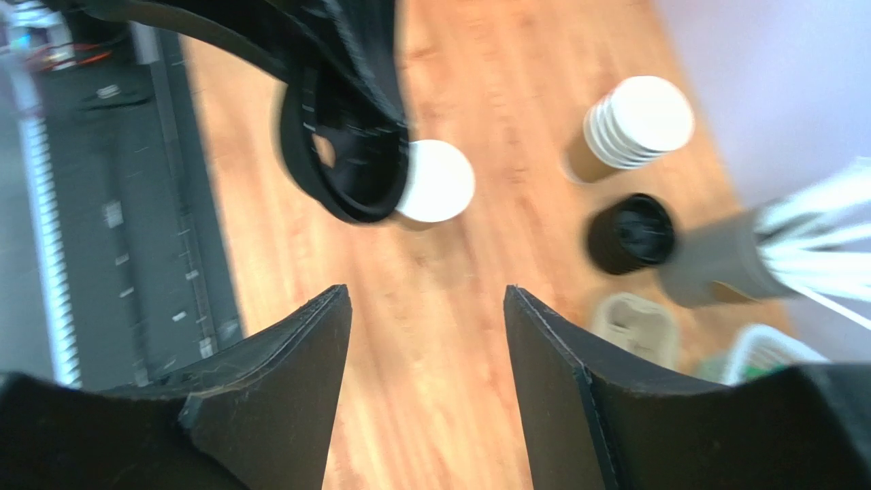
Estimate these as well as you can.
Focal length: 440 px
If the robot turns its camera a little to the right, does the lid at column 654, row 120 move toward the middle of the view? Yes.
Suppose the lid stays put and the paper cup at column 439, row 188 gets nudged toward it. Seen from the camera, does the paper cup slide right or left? Right.
